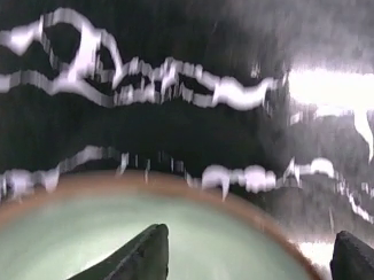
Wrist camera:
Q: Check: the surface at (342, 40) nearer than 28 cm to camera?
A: yes
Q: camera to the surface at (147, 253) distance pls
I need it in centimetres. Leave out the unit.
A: 12.4
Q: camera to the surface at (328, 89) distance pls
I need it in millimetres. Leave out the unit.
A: 166
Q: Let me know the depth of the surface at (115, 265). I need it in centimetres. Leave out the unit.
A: 11.2
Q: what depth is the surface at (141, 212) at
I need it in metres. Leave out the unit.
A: 0.169
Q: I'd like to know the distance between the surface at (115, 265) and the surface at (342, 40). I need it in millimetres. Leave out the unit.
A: 112
